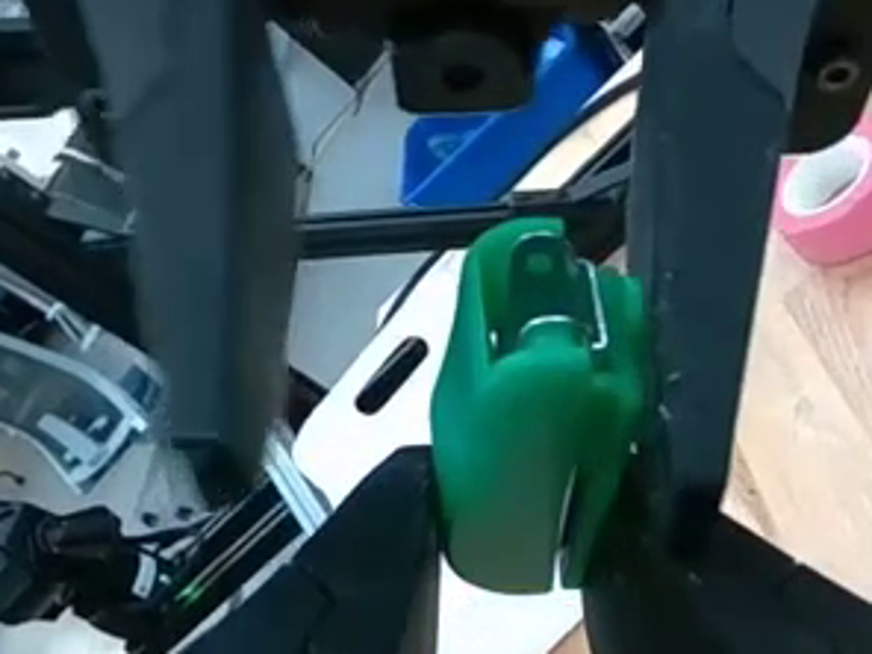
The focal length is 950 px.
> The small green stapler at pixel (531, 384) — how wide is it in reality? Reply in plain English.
Around 0.021 m, I'd say.
